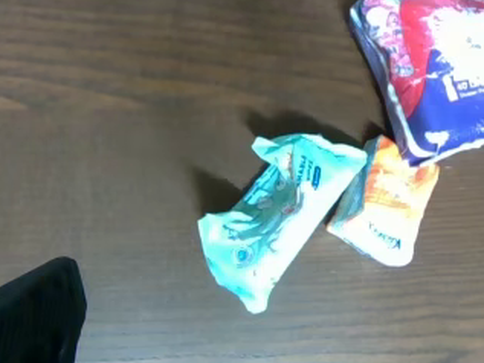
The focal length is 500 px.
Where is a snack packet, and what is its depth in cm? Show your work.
Position in the image: (254, 235)
Endpoints: (220, 283), (320, 137)
Apparent size = √((320 - 220)² + (283 - 137)²) = 177 px
True size ≈ 10.7 cm
Distance from the camera = focal length × true size / apparent size = 500 × 10.7 / 177 = 30.2 cm
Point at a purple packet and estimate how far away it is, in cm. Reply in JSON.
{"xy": [474, 86], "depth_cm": 32.5}
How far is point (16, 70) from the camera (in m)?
0.325
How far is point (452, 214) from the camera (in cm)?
36.4
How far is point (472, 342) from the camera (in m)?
0.342
